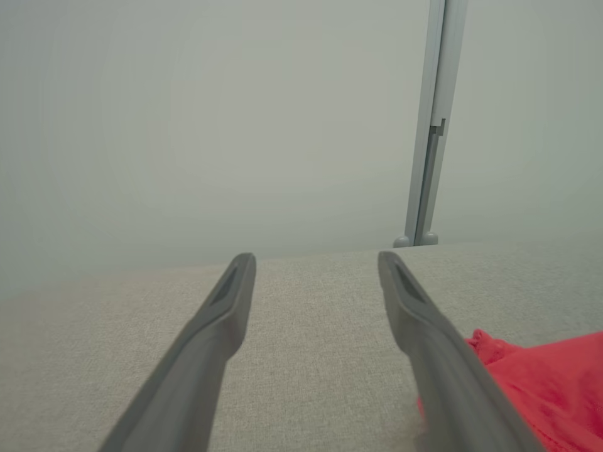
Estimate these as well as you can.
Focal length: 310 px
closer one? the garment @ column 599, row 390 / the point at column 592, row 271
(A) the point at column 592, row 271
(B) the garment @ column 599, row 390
B
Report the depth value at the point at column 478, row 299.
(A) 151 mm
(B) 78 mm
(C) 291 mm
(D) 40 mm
C
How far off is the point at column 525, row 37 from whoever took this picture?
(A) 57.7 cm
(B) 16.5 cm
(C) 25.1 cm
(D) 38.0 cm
A
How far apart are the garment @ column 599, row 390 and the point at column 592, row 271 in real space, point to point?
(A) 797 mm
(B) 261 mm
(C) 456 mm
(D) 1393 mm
B
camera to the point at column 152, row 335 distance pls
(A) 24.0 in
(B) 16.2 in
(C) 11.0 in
C
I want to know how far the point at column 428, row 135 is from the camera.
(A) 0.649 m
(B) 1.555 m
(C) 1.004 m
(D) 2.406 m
A
